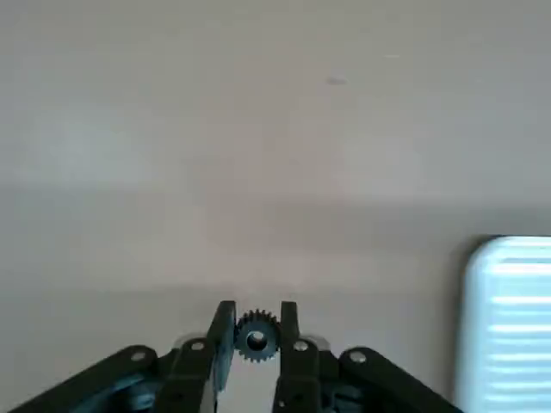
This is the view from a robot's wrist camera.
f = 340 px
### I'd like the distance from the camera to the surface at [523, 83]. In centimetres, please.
21.4 cm.

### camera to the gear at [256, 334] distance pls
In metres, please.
0.154 m.

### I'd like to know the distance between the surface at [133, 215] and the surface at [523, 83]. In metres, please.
0.260 m.

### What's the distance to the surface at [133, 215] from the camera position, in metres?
0.197 m.

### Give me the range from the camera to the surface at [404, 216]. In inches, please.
8.4 in.

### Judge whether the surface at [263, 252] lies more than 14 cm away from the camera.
Yep.

